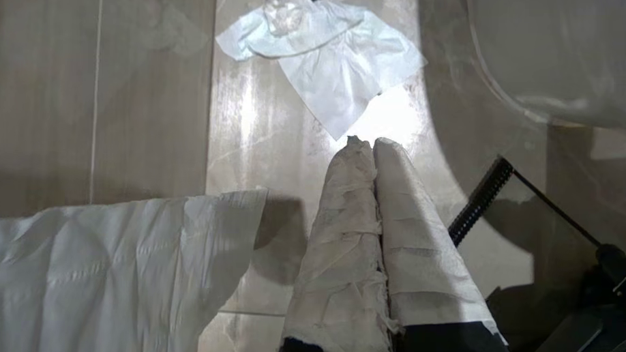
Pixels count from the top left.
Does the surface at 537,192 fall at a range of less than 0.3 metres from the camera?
No
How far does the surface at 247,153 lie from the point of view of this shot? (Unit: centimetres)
About 61.0 centimetres
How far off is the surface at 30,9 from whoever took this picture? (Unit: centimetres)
About 26.0 centimetres
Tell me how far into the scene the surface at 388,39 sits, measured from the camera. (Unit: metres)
About 0.594 metres
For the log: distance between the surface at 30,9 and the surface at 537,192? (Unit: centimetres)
About 58.3 centimetres
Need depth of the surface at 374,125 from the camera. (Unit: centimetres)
About 60.3 centimetres
